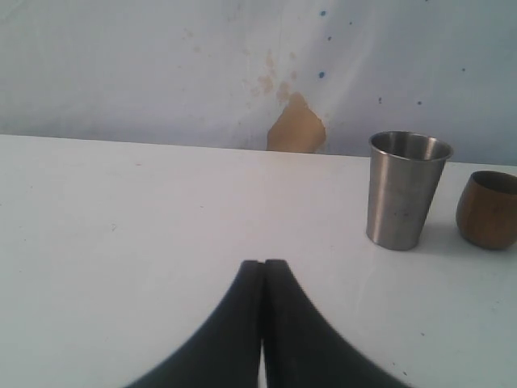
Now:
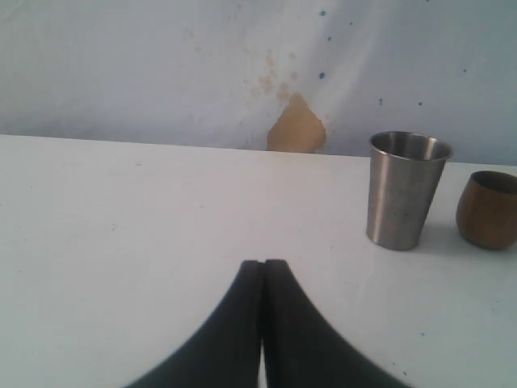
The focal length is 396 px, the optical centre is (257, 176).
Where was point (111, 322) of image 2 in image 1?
[111, 322]
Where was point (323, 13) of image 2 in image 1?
[323, 13]
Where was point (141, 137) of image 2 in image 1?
[141, 137]
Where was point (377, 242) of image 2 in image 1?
[377, 242]
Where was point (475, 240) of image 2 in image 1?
[475, 240]
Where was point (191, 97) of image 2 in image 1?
[191, 97]
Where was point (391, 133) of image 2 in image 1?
[391, 133]
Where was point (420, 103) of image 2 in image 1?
[419, 102]
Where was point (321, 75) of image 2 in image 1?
[321, 75]
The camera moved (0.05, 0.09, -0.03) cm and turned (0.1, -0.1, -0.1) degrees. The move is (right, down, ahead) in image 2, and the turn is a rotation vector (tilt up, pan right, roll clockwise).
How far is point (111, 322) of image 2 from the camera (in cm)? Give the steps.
In image 1: (111, 322)
Lens distortion: small
Without the rotation = (111, 322) rotated by (-0.1, 0.1, 0.1) degrees = (111, 322)
Parallax in x = 111 − 111 = 0 px, too small to triangulate
Depth by eye ≈ 36.5 cm
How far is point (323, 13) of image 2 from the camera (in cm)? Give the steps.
In image 1: (323, 13)
Lens distortion: small
Without the rotation = (323, 13) rotated by (-0.1, 0.1, 0.1) degrees = (324, 14)
Parallax in x = 324 − 323 = 1 px, too small to triangulate
Depth by eye ≈ 69.3 cm
